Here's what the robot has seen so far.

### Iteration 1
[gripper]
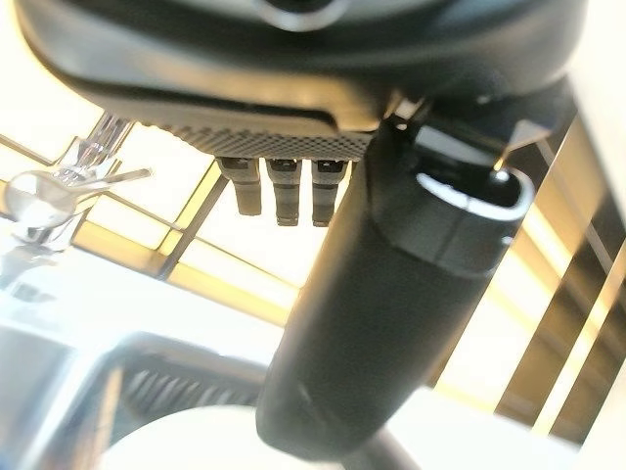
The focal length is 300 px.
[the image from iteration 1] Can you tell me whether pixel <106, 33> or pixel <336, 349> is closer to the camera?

Between pixel <106, 33> and pixel <336, 349>, the one that comes first in depth is pixel <106, 33>.


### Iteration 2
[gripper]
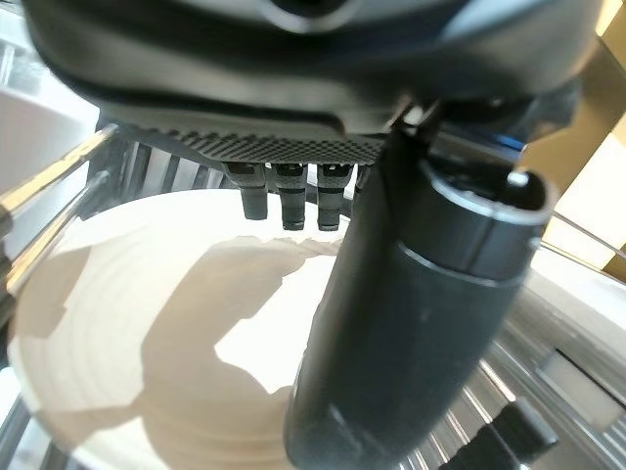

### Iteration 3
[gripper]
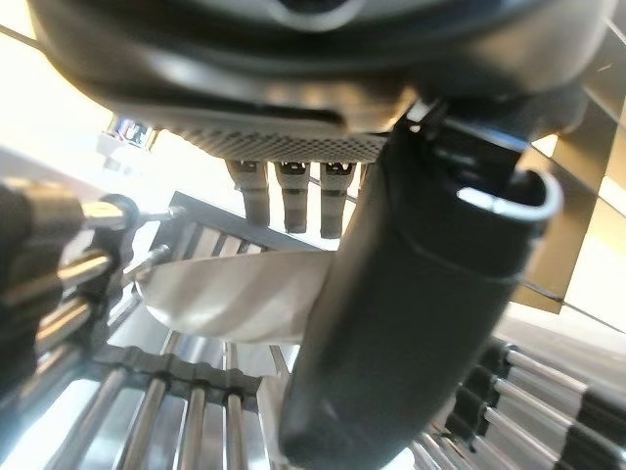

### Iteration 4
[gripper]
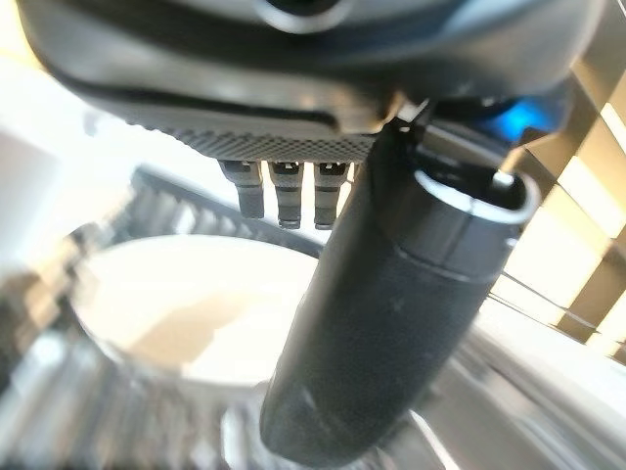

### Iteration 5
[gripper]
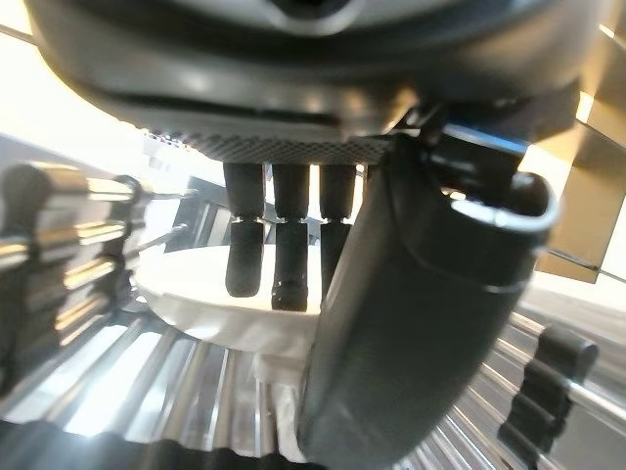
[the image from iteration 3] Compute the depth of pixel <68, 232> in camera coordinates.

Pixel <68, 232> appears at a camera distance of 6.7 cm.

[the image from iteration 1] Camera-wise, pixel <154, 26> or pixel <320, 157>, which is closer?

Between pixel <320, 157> and pixel <154, 26>, the nearer to the camera turns out to be pixel <154, 26>.

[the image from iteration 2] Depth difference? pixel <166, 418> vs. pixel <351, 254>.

Pixel <166, 418> is more remote from the camera than pixel <351, 254> by 5.9 cm.

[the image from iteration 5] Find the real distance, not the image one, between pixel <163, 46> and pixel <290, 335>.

distance from pixel <163, 46> to pixel <290, 335> is roughly 9.2 cm

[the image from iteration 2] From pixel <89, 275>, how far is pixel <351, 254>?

Between pixel <89, 275> and pixel <351, 254>, the distance is 16.2 cm.

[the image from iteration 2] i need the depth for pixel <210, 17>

Looking through the camera, pixel <210, 17> is about 4.0 cm away.

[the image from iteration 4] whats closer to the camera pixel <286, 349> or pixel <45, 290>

Depth-wise, of pixel <286, 349> and pixel <45, 290>, the nearer is pixel <286, 349>.

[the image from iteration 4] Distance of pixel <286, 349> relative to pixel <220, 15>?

The Euclidean distance from pixel <220, 15> to pixel <286, 349> measures 6.6 cm.

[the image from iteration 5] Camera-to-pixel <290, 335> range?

The scene depth at pixel <290, 335> is 11.1 cm.

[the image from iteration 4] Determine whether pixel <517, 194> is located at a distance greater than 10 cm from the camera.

no

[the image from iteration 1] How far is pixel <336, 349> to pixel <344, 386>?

The segment joining pixel <336, 349> and pixel <344, 386> has a length of 1.0 cm.

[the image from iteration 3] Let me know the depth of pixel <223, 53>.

Relative to the camera, pixel <223, 53> sits at a depth of 4.4 cm.

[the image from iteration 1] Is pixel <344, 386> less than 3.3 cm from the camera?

no

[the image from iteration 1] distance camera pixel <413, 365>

Judging by eye, pixel <413, 365> is 6.2 cm from the camera.

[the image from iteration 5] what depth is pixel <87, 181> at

Pixel <87, 181> lies at roughly 9.2 cm from the camera.

